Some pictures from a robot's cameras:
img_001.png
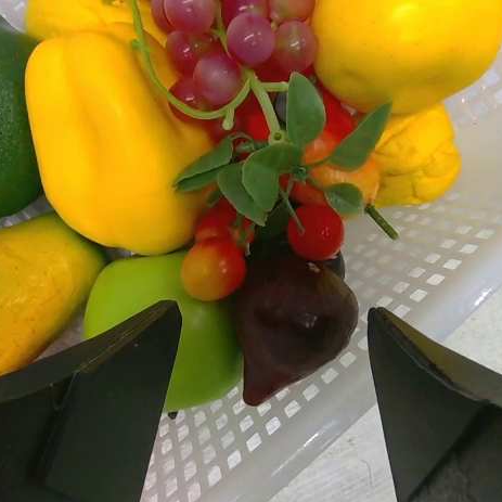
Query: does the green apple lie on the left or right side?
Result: left
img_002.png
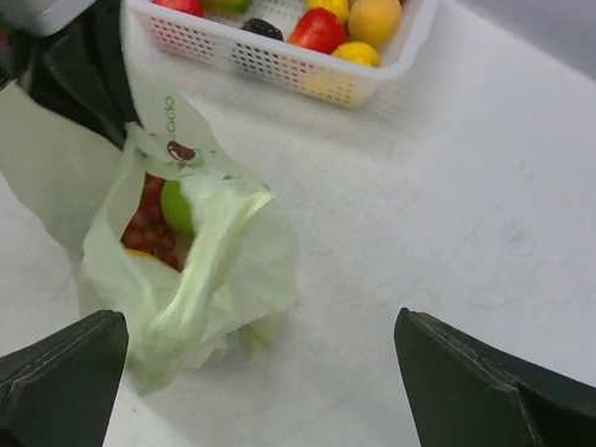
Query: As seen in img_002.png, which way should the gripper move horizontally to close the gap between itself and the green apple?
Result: left
